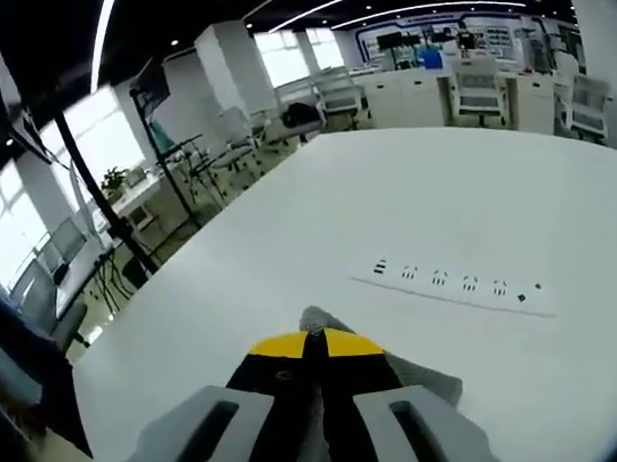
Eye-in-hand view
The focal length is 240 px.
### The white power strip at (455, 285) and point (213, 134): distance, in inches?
My estimate is 195.1 inches.

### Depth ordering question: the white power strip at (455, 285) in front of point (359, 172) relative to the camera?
Yes.

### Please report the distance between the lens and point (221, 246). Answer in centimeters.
Its depth is about 50.7 centimeters.

